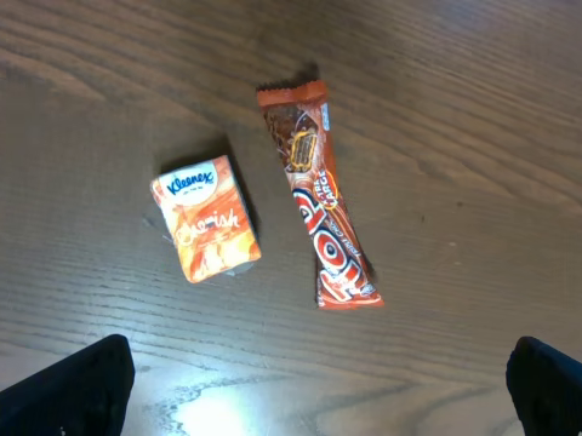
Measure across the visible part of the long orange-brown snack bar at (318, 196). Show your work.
Actual size ≈ 16.6 cm
Opposite edges: (290, 89), (349, 307)
Apparent size = √((349 - 290)² + (307 - 89)²) = 226 px
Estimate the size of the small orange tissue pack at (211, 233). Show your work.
Actual size ≈ 7.3 cm
Opposite edges: (186, 166), (226, 270)
Apparent size = √((226 - 186)² + (270 - 166)²) = 111 px
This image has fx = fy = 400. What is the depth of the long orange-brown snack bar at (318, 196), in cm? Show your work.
Depth = focal length × actual size / apparent size = 400 × 16.6 / 226 = 29.4 cm
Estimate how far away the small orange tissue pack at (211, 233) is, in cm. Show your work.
Depth = focal length × actual size / apparent size = 400 × 7.3 / 111 = 26.3 cm
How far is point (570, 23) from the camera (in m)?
0.36
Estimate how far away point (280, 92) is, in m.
0.28
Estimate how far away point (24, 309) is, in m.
0.26
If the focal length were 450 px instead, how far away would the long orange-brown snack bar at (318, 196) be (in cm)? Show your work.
Depth = focal length × actual size / apparent size = 450 × 16.6 / 226 = 33.1 cm
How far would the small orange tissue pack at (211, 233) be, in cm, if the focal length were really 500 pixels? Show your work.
Depth = focal length × actual size / apparent size = 500 × 7.3 / 111 = 32.9 cm
